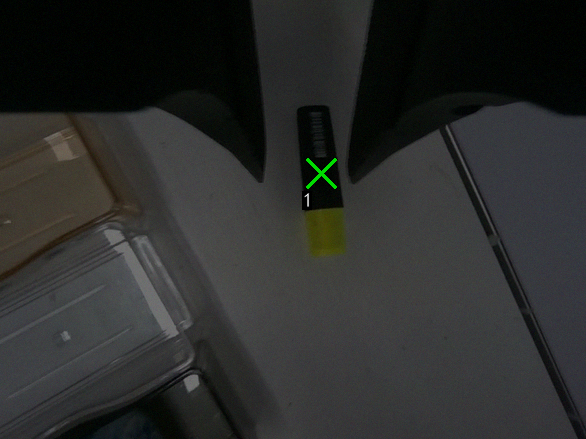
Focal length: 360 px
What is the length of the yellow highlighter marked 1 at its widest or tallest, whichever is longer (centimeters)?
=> 10.5 centimetres.
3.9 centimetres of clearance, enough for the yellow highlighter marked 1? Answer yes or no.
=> Yes.
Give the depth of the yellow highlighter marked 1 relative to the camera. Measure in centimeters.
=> 24.8 centimetres.
